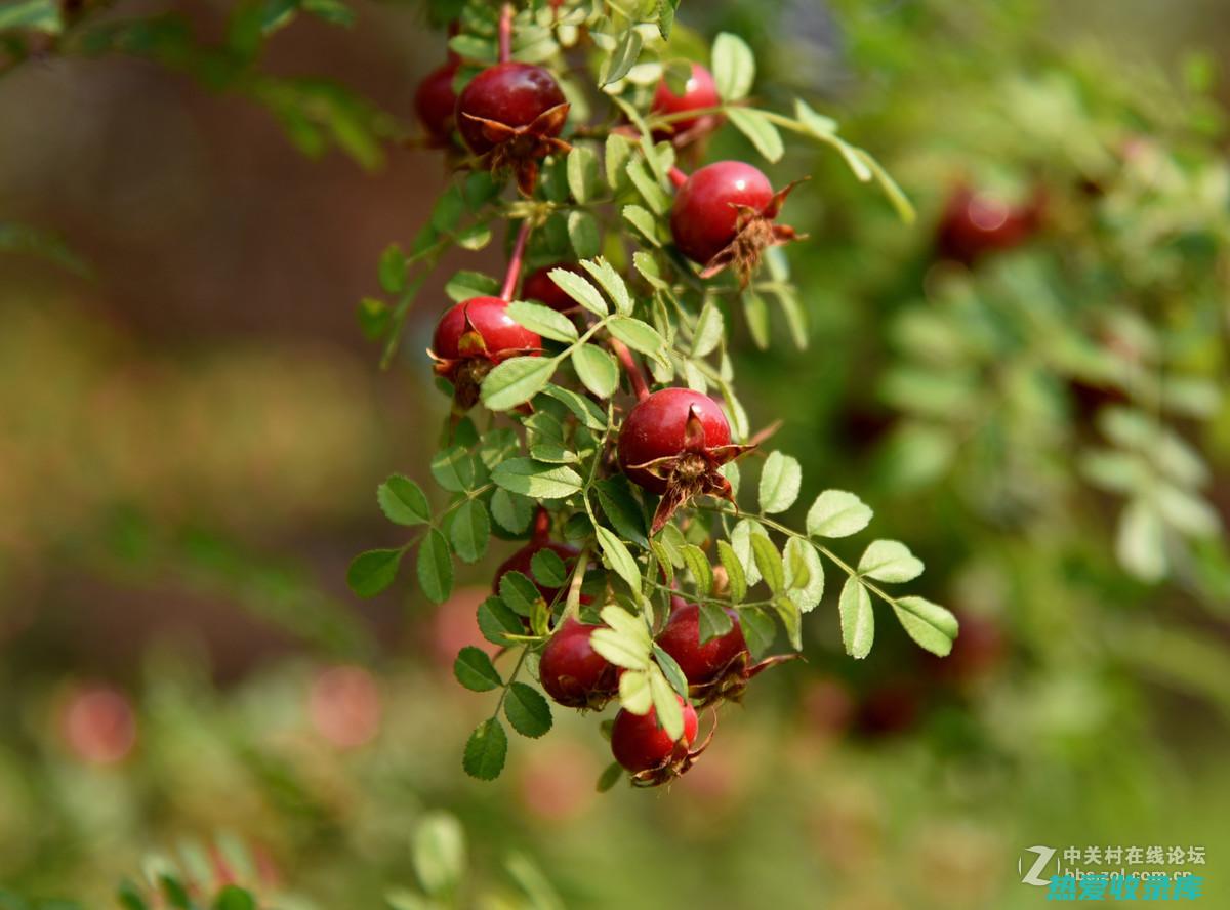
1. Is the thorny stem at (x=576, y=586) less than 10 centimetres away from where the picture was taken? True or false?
false
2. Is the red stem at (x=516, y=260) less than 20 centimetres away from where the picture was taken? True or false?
false
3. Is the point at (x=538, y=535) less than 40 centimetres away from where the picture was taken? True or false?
true
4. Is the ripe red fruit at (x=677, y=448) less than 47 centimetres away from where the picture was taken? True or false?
true
